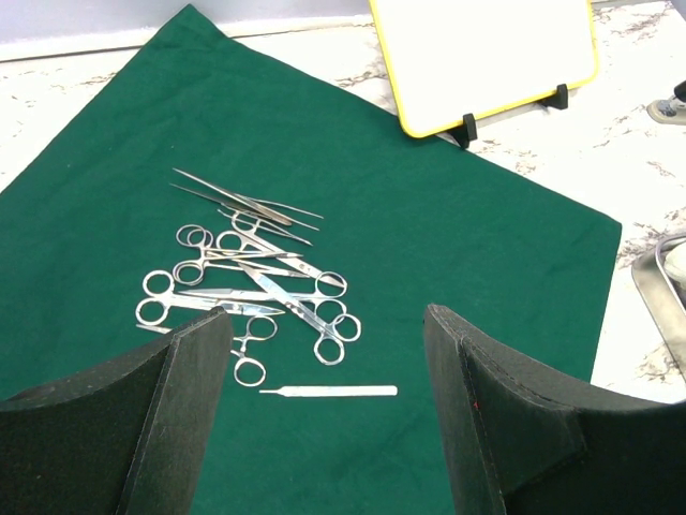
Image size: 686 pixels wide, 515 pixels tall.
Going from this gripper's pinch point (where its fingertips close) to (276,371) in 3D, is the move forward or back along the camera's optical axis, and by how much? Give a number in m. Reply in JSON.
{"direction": "forward", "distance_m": 0.234}

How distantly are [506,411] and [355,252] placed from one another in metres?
0.362

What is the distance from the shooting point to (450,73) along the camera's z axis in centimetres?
47.3

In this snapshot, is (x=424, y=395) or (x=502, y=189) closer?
(x=424, y=395)

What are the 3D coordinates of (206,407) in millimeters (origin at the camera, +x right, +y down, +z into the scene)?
(-41, 42, 122)

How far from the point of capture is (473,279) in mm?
443

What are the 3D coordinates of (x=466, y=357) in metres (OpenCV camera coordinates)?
(0.029, 0.023, 0.101)

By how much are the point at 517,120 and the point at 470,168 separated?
0.111 m

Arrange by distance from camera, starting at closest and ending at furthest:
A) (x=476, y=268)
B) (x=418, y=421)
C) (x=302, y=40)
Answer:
(x=418, y=421) < (x=476, y=268) < (x=302, y=40)

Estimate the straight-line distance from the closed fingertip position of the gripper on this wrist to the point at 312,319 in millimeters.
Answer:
256

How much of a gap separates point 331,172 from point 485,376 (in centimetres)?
39.9

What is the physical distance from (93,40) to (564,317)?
0.624 meters

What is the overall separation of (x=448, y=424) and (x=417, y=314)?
11.98 inches

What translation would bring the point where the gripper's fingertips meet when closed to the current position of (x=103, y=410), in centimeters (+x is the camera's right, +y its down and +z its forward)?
(-3.4, 0.7, -7.8)

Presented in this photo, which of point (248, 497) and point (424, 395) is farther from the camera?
point (424, 395)

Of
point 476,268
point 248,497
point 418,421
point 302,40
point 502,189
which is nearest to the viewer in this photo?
point 248,497

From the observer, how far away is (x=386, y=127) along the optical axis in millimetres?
496

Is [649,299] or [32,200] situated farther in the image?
[649,299]

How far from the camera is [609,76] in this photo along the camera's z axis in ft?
1.936

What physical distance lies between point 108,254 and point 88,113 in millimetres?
166

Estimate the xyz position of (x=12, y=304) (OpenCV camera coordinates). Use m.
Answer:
(-0.298, 0.036, 0.370)

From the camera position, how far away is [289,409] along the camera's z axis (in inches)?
14.69

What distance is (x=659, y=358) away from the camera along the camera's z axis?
0.442 metres

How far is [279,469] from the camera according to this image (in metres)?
0.354

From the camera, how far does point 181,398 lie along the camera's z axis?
0.339ft

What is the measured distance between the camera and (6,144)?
432 millimetres

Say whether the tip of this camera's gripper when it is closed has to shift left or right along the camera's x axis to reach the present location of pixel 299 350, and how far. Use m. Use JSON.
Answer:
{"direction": "left", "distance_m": 0.037}
